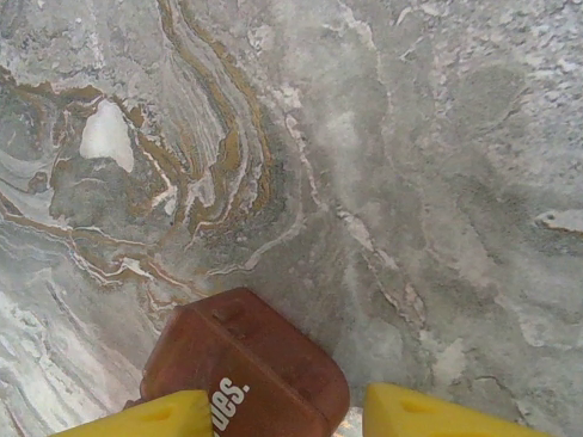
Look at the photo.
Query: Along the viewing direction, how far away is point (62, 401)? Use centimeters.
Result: 14.8
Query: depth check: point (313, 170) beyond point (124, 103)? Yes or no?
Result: No.
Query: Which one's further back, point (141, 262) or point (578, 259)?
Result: point (141, 262)
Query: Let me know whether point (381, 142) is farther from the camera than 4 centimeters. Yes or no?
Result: Yes.
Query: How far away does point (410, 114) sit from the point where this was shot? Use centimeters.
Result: 9.3
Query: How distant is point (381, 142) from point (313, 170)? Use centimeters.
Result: 1.6
